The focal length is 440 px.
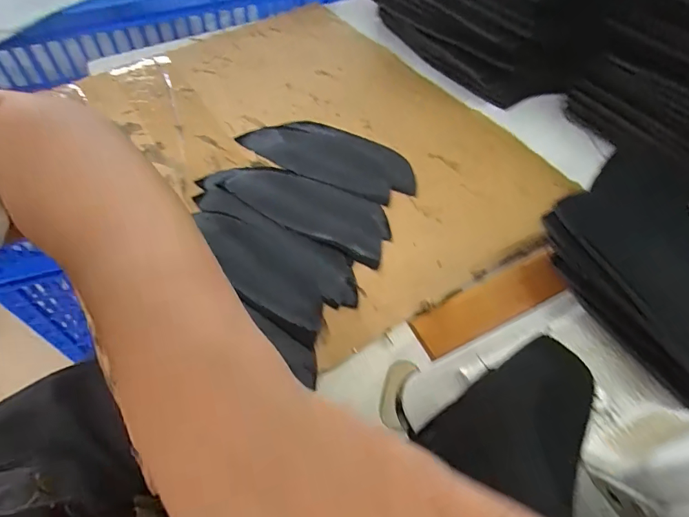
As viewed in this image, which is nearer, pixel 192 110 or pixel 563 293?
pixel 563 293

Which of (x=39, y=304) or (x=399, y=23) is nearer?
(x=399, y=23)

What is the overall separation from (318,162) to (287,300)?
13.1cm

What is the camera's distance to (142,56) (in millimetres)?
448

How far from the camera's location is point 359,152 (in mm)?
361

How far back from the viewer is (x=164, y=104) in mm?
395

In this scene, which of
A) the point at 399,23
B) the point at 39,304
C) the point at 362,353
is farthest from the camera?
the point at 39,304

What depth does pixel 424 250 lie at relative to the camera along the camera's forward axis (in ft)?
1.01

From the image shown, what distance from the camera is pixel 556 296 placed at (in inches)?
10.83

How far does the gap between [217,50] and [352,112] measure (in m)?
0.16

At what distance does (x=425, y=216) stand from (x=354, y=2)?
0.35 meters

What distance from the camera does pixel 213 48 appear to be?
0.44 metres

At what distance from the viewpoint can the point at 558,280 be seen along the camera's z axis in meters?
0.28

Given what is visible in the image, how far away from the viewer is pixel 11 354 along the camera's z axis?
1.21m

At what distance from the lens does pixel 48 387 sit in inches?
14.99

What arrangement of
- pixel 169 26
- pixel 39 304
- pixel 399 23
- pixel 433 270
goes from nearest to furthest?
1. pixel 433 270
2. pixel 399 23
3. pixel 169 26
4. pixel 39 304

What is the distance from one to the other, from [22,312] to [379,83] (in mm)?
794

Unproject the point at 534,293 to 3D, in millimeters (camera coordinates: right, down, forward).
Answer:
(119, 22, 282)

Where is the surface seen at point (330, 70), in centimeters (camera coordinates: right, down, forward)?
(-1.4, -18.1, 42.2)

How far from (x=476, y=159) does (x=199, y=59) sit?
28.6cm

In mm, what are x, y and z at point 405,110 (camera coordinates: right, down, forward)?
(53, -127, 381)

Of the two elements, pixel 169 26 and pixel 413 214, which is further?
pixel 169 26

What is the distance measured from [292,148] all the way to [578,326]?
24.3 cm
